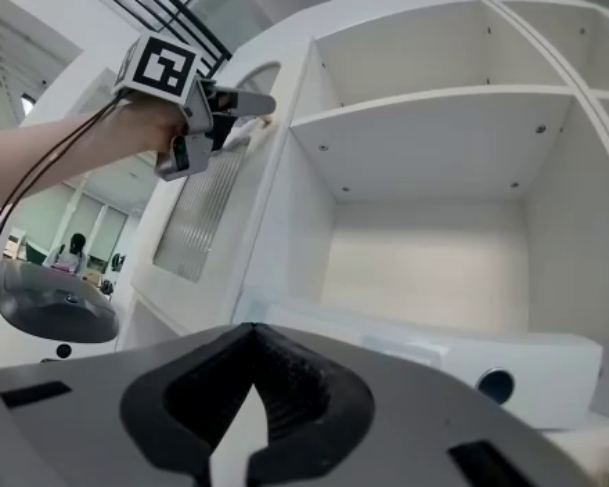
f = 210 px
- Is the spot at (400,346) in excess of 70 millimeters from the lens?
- yes
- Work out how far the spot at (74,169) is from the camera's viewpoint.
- approximately 130 millimeters
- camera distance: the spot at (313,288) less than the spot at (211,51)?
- yes
